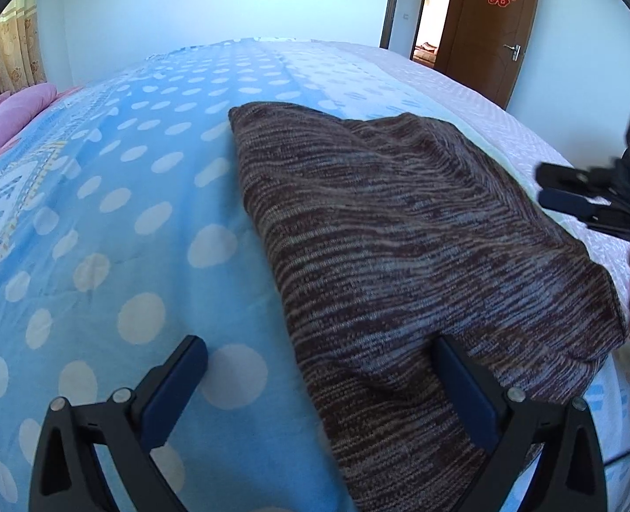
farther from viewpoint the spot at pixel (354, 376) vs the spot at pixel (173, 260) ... The spot at pixel (173, 260)
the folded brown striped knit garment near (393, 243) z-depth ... 10.9 cm
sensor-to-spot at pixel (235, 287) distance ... 12.7 cm
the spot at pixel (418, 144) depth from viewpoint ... 18.0 cm
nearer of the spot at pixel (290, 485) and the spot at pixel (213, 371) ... The spot at pixel (290, 485)
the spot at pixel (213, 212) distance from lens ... 15.9 cm
